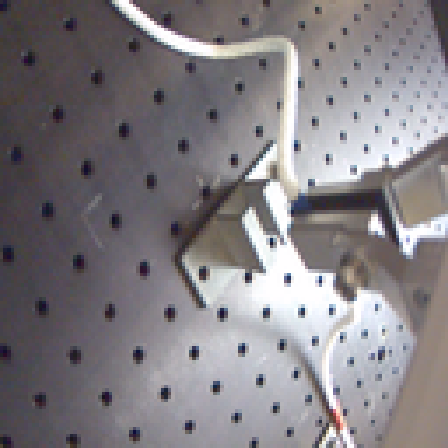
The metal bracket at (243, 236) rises 2.9cm from the table.
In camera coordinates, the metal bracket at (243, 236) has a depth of 19.5cm.
